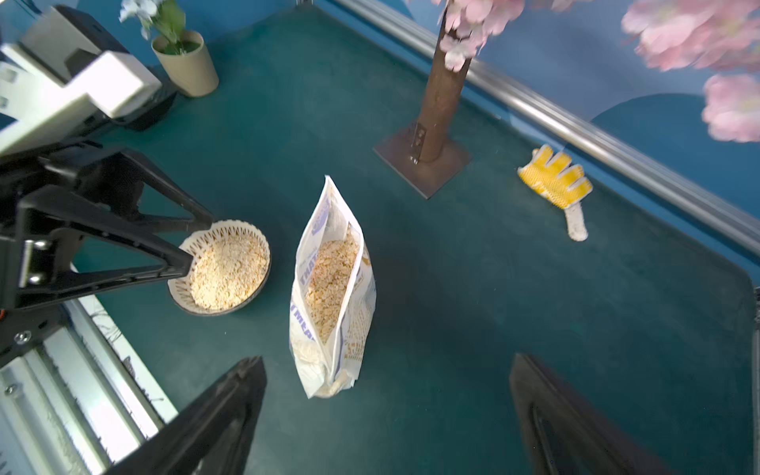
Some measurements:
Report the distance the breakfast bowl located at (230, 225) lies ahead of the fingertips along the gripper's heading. 26.3 cm from the fingertips.
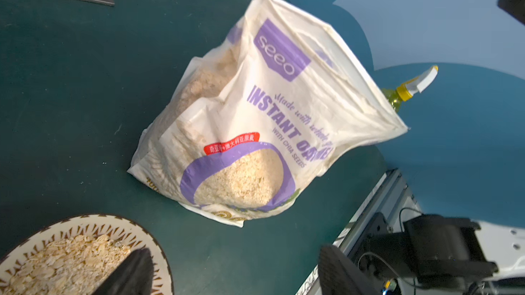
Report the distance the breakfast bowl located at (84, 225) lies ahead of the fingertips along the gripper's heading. 5.2 cm from the fingertips.
